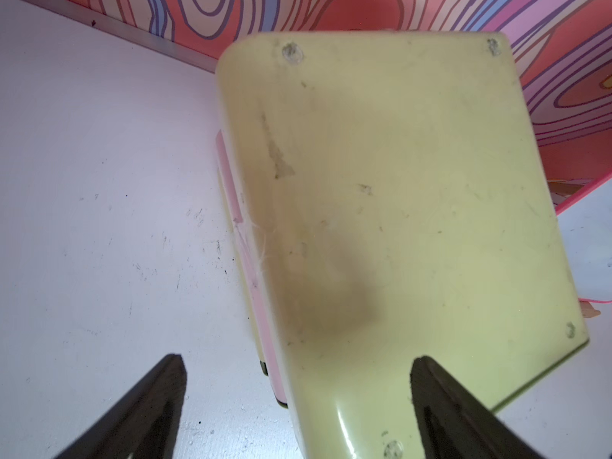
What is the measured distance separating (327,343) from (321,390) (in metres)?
0.018

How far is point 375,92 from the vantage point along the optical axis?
0.424ft

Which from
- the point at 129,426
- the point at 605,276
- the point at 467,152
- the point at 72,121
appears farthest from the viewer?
the point at 605,276

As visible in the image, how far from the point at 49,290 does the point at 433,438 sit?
347 mm

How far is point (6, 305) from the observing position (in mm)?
245

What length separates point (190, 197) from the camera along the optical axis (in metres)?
0.310

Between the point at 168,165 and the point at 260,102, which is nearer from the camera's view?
the point at 260,102

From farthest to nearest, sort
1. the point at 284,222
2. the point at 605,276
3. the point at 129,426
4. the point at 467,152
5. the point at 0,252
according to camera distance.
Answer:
the point at 605,276 > the point at 0,252 > the point at 467,152 > the point at 284,222 > the point at 129,426

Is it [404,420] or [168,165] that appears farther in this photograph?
[168,165]

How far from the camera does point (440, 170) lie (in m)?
0.138

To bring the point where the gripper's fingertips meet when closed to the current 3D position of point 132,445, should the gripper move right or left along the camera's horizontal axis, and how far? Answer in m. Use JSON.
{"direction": "left", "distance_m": 0.044}

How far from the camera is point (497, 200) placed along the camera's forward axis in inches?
5.97

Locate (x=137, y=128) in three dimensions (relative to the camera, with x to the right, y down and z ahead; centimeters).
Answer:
(-20.0, -11.2, 30.1)

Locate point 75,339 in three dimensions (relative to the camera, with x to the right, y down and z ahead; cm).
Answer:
(-23.4, 10.5, 25.8)

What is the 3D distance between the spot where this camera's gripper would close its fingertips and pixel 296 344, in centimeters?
1.2

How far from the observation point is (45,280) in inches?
10.09

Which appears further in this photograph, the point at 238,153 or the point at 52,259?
the point at 52,259

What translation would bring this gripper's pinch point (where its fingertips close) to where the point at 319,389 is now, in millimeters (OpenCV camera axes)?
(7, 12, 11)

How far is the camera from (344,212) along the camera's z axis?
0.117m

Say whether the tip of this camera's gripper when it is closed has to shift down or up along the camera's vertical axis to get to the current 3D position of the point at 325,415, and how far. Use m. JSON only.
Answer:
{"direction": "down", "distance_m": 0.022}

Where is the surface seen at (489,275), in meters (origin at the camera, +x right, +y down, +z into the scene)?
(0.102, 0.024, 0.145)

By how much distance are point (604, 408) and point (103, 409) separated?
811 millimetres

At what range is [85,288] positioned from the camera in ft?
0.872

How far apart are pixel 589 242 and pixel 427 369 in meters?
0.367

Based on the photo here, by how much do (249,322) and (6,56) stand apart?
381 millimetres

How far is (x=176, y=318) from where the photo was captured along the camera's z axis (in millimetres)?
289

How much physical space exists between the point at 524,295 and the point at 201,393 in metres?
0.312
